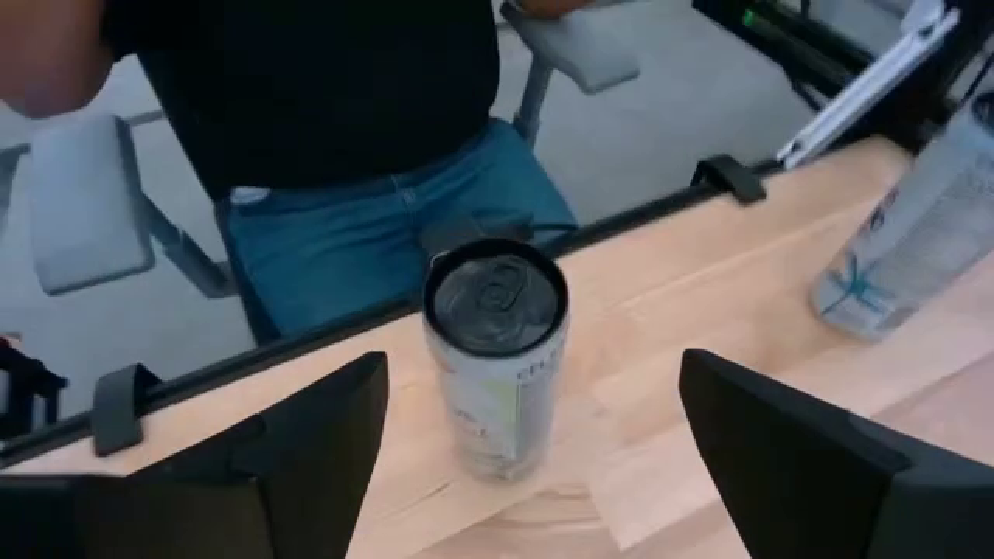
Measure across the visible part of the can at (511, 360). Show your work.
True size ≈ 4.7 cm
Opposite edges: (437, 360), (561, 360)
Size in the image = 561 - 437 = 124 px
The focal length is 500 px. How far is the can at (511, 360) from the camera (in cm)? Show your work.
Depth = focal length × true size / size in the image = 500 × 4.7 / 124 = 19.0 cm
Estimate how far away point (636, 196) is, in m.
1.414
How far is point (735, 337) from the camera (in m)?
0.345
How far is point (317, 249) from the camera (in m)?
0.489
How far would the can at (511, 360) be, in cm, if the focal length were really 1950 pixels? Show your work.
Depth = focal length × true size / size in the image = 1950 × 4.7 / 124 = 73.9 cm
